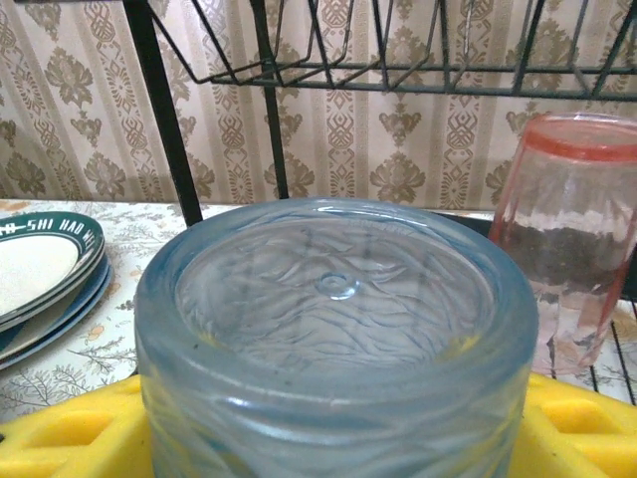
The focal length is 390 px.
The point at (388, 125) has a depth from the camera of 462 mm.
The point at (20, 192) has a depth from the camera of 619 mm.
The point at (163, 303) has a depth from the camera of 75 mm.
